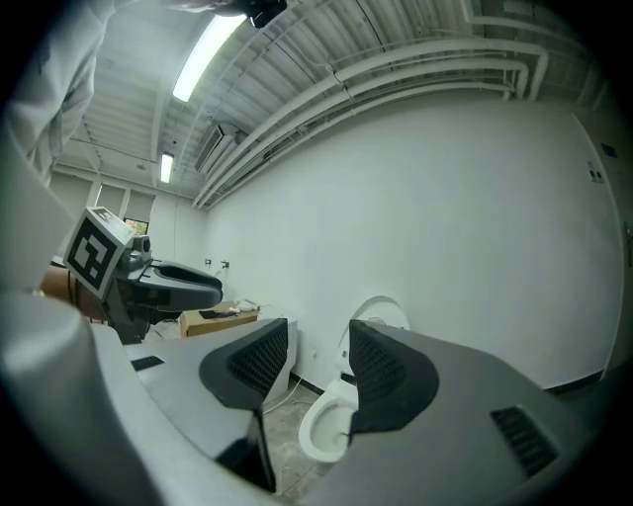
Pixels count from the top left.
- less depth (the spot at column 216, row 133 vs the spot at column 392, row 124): the spot at column 392, row 124
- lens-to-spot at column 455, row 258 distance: 683 mm
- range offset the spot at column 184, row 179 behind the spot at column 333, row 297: 1504 mm
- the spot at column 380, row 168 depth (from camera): 1030 mm
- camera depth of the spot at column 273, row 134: 1402 mm
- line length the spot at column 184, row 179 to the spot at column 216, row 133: 2115 mm
